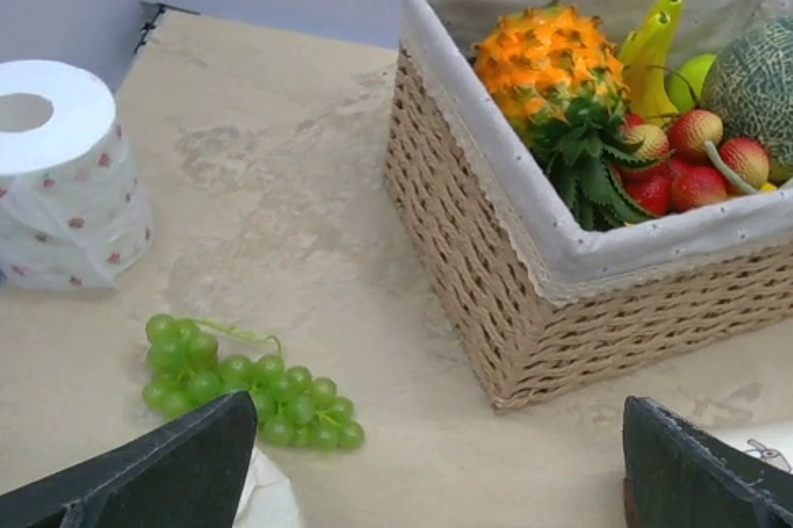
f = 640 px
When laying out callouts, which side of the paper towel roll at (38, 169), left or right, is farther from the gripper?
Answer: left
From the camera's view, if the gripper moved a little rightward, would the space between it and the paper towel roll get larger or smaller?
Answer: larger
